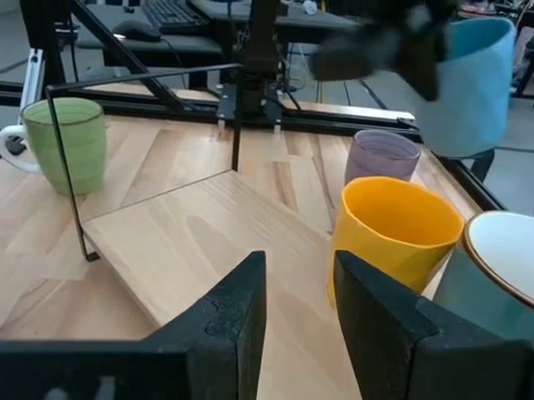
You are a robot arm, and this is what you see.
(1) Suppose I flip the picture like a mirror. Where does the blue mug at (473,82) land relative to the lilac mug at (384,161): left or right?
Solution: left
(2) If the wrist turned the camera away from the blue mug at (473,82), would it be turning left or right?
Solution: left
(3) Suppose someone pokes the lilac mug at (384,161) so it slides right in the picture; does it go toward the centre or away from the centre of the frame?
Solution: away from the centre
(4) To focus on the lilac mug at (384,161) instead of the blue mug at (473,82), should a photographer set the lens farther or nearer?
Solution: farther
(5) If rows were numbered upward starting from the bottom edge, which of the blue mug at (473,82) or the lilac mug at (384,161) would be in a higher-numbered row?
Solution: the blue mug
